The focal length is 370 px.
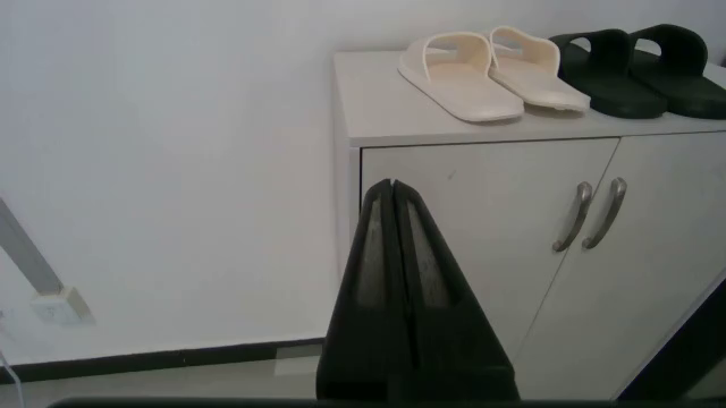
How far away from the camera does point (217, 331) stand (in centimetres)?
96.4

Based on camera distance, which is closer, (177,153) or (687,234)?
(687,234)

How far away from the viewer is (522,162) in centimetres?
38.5

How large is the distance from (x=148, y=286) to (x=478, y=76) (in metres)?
0.822

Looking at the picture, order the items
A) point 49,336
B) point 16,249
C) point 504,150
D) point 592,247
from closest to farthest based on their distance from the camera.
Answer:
1. point 504,150
2. point 592,247
3. point 16,249
4. point 49,336

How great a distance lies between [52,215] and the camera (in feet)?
2.320

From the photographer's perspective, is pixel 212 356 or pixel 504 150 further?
pixel 212 356

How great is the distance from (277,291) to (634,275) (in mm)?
725

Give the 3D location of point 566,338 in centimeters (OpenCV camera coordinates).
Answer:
(35.8, 22.4, 62.2)

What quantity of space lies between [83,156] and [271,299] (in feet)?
1.646

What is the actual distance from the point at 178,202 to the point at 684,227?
84.0 cm

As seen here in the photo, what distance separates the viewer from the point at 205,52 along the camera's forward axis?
1.916 feet

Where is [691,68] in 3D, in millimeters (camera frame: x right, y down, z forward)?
(427, -180, 460)

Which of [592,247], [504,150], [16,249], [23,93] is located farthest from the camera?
[16,249]

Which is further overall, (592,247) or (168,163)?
(168,163)

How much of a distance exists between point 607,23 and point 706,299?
0.511m

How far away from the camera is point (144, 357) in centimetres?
97.3

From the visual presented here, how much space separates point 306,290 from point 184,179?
0.396m

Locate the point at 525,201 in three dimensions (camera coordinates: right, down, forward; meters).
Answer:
(0.191, -0.008, 0.418)

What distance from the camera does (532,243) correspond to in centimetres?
46.2

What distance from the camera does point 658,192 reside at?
0.444 m

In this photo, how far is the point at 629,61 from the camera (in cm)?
45.8

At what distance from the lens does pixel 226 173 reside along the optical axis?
705 millimetres
